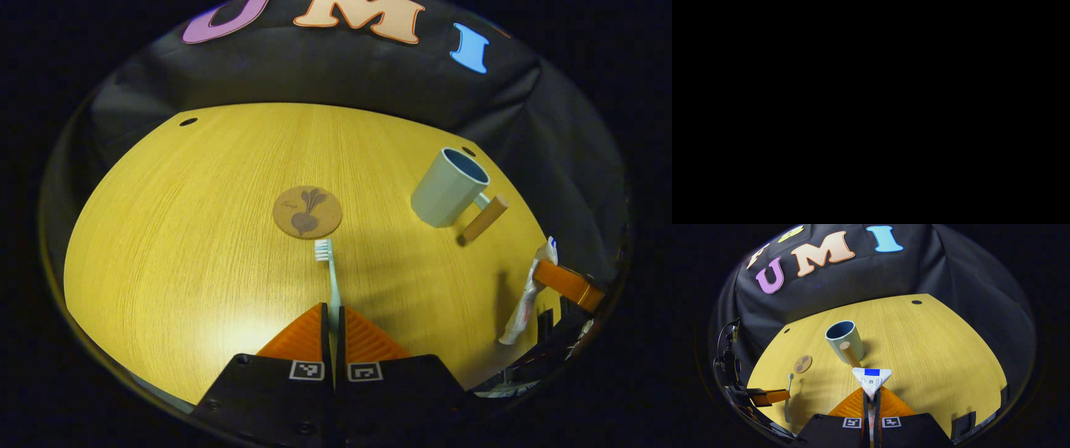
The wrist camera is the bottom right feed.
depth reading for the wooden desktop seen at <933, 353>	24.6 cm.
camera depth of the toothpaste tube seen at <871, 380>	12.6 cm.
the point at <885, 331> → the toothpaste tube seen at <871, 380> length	25.2 cm.
